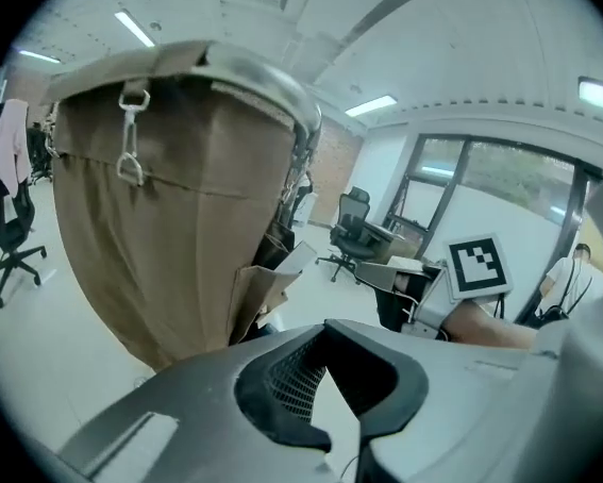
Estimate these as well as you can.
Give me the range from the camera to the tan pocket near column 255, row 297. Reply in plain English.
Answer:
The depth is 19.9cm.
Say the depth of the spot at column 364, row 116. Reply in plain English.
Answer:
Approximately 271.5cm.
i need the depth for the spot at column 239, row 170
Reply in plain English.
Answer:
11.1cm, roughly.
quick q: the spot at column 383, row 175 farther from cam than the spot at column 421, row 294? (yes/no)
Answer:
yes
Estimate the true distance between the spot at column 239, row 170 and the tan pocket near column 255, row 297. Reply in plain English.
Answer:
Estimated: 15.2cm.
